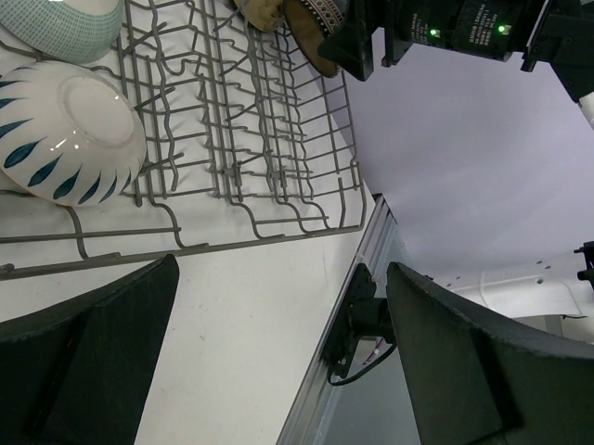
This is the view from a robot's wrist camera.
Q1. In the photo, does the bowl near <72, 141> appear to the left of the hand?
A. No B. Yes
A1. B. Yes

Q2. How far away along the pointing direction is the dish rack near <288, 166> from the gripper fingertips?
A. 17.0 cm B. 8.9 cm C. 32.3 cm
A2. C. 32.3 cm

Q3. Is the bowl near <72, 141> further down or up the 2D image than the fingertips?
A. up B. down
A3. A. up

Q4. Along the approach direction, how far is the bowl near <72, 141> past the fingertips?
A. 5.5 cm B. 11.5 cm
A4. B. 11.5 cm

